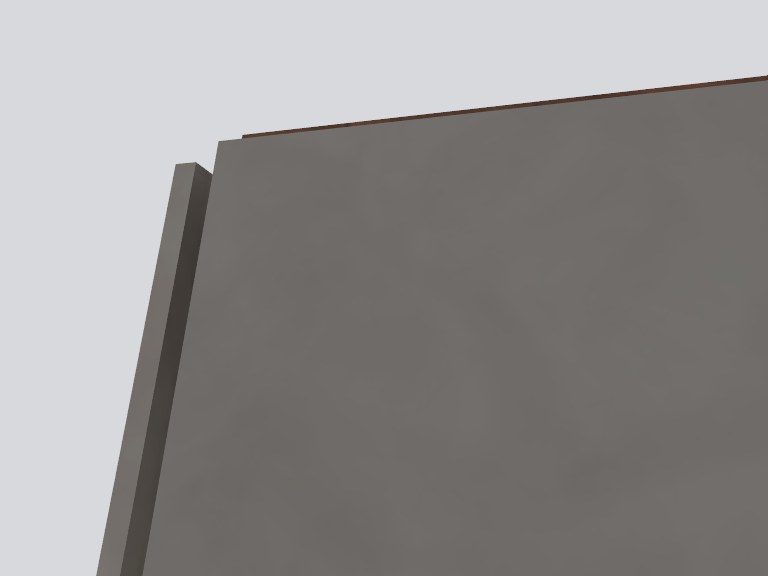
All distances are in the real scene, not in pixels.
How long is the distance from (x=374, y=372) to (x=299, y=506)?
26.4cm

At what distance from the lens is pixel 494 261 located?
41.03 inches

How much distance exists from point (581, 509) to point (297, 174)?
80.9 cm

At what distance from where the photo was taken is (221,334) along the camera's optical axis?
119.3cm

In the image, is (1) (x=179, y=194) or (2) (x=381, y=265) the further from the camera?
(1) (x=179, y=194)

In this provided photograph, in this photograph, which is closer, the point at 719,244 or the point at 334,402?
the point at 719,244

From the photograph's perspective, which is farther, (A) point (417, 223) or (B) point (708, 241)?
(A) point (417, 223)

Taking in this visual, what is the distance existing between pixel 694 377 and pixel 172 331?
3.454 ft

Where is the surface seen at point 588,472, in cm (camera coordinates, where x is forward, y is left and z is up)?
(90.2, -30.6, -27.6)

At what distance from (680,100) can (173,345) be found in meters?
1.130

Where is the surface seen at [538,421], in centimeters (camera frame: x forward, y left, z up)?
(94.6, -24.3, -21.0)

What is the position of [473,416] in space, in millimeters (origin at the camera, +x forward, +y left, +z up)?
(983, -146, -209)

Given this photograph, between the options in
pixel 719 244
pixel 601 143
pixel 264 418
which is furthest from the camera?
pixel 264 418

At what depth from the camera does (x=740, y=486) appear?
32.79 inches

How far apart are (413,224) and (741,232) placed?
0.529 m

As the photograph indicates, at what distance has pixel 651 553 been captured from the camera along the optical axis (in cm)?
84.7

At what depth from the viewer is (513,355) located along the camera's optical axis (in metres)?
0.987

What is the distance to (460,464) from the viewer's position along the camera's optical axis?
38.15 inches

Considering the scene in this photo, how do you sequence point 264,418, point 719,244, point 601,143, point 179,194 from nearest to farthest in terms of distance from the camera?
point 719,244
point 601,143
point 264,418
point 179,194

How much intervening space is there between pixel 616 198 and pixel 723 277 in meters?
0.204

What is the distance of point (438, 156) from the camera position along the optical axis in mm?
1136

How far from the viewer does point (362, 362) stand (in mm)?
1075

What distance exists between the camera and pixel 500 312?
1.014 m
